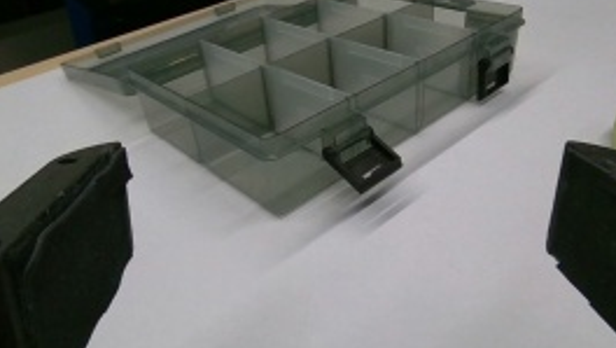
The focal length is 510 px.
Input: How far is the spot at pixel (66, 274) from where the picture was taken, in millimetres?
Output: 74
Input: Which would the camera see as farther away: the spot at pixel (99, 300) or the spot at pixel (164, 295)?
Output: spot at pixel (164, 295)
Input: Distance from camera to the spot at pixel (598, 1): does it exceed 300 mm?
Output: yep
